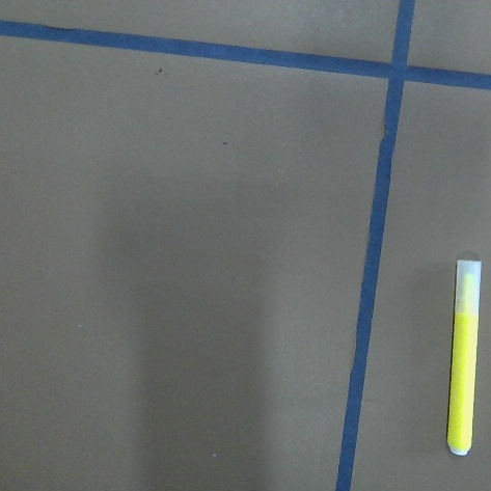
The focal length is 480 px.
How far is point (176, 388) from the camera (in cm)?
33.8
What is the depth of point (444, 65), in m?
0.321
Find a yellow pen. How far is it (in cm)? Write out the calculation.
Pixel: (464, 355)
Edge pixels: (458, 455), (469, 261)
Apparent size = √((469 − 458)² + (455 − 261)²) = 194 px
Real size ≈ 13.6 cm
Distance from the camera = focal length × real size ÷ apparent size = 480 × 13.6 ÷ 194 = 33.6 cm
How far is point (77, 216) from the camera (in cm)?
33.2
